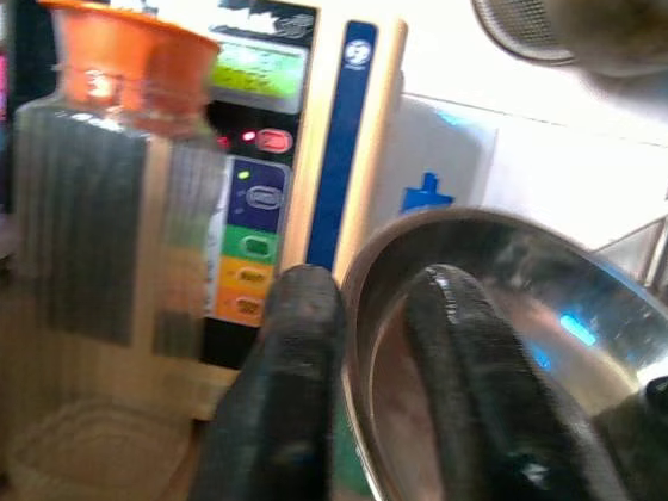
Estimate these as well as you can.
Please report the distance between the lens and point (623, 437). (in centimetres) 17.1
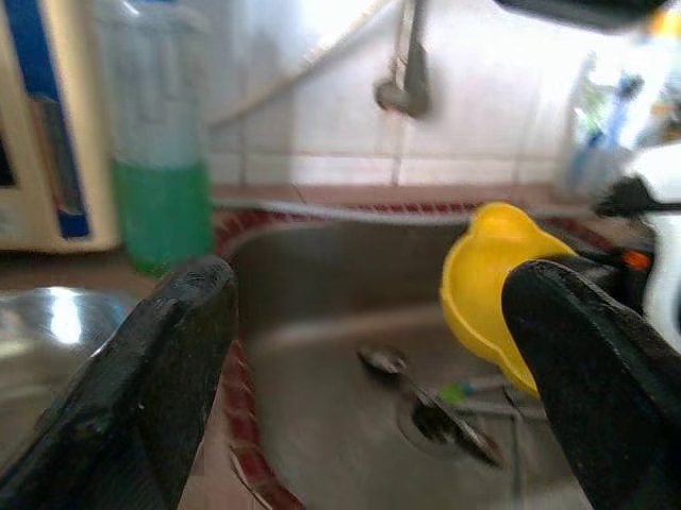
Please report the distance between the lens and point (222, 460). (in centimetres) 18.6
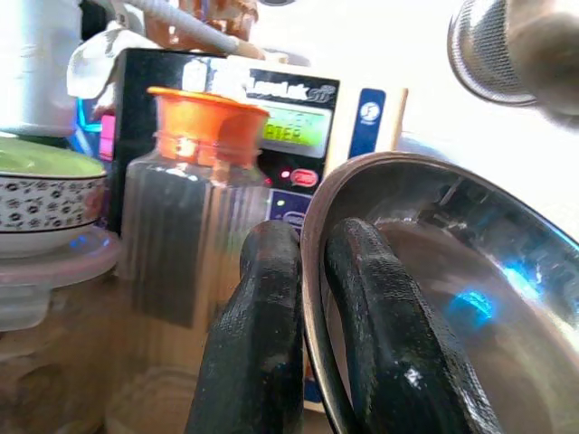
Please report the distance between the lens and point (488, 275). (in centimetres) 18.7
